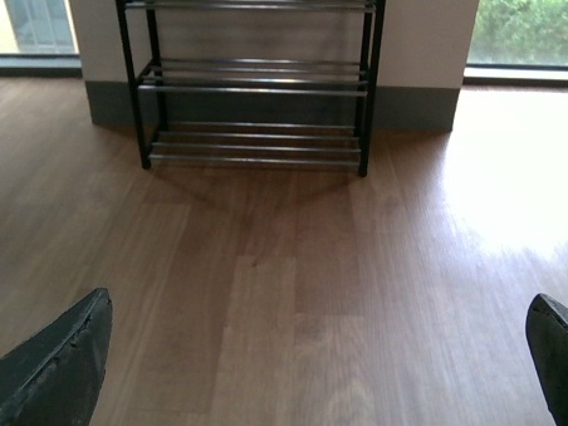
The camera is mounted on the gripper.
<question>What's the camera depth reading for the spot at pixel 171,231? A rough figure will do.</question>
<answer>~0.94 m.</answer>
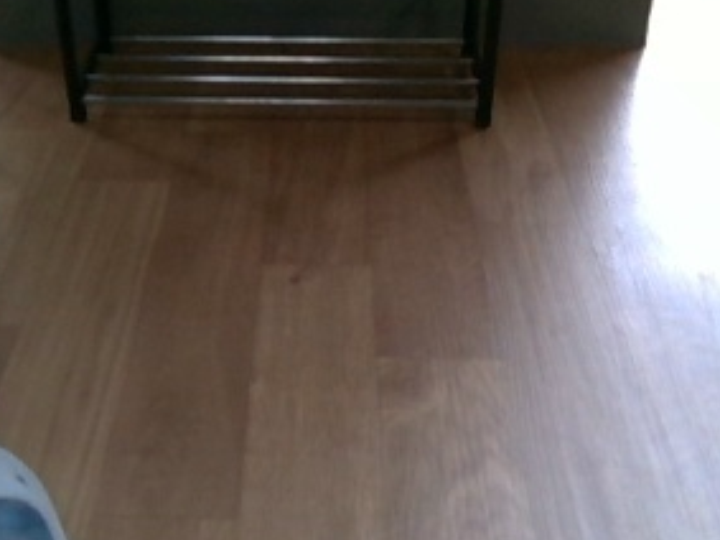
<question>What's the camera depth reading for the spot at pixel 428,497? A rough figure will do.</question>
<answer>~0.75 m.</answer>
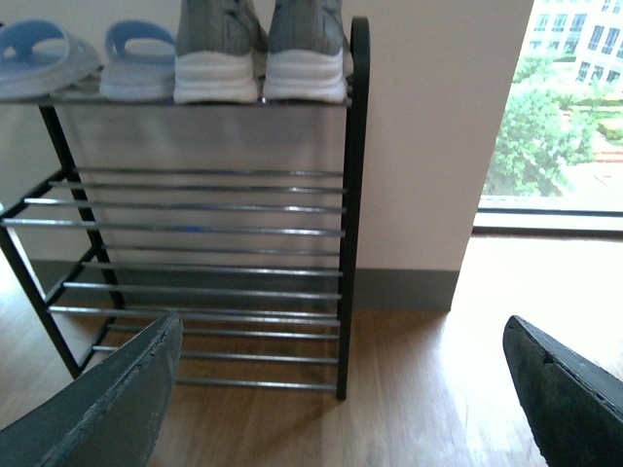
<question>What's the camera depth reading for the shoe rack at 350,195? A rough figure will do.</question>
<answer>~0.48 m.</answer>
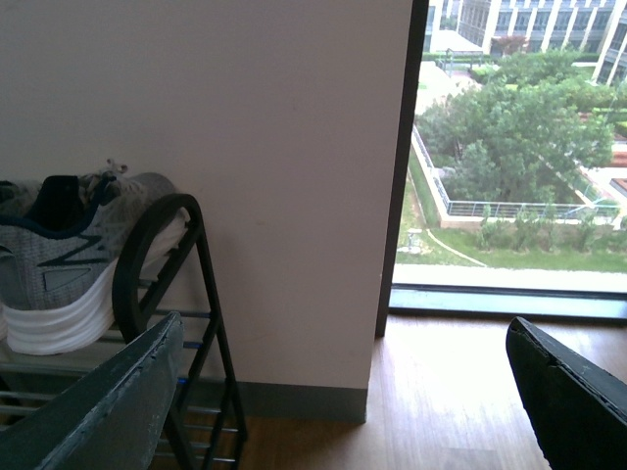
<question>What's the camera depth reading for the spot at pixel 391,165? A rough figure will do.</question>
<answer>~0.51 m.</answer>
